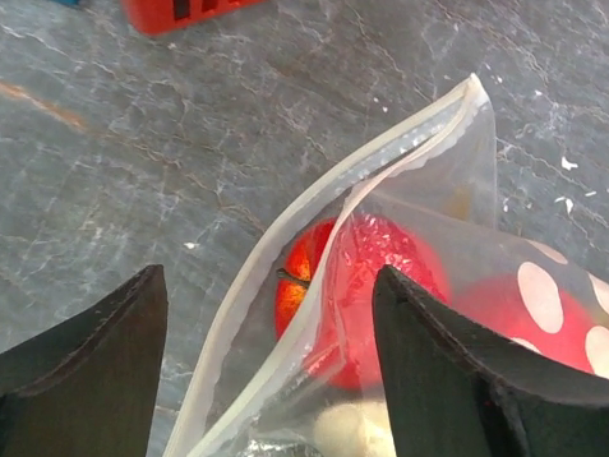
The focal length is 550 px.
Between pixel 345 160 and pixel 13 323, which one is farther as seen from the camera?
pixel 345 160

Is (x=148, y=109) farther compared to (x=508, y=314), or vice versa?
(x=148, y=109)

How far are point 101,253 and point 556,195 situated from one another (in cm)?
25.7

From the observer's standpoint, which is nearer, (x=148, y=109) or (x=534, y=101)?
(x=148, y=109)

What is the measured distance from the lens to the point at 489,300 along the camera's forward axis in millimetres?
227

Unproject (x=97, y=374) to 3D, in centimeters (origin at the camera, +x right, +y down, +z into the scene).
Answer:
(-3.3, 2.4, 8.8)

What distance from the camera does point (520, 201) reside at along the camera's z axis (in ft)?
1.064

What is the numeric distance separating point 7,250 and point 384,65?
0.728 feet

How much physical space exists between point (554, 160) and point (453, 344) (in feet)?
0.910

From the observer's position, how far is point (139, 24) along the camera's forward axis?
25.6 centimetres

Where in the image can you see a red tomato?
(337, 290)

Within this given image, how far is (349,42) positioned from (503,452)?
278 millimetres

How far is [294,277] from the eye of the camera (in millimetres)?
253

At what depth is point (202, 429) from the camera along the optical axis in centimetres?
26.6

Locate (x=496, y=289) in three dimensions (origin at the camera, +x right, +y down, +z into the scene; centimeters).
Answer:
(7.8, 2.5, 23.0)

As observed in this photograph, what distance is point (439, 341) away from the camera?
9.4 centimetres

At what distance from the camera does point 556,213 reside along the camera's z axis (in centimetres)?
32.9

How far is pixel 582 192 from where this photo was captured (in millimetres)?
336
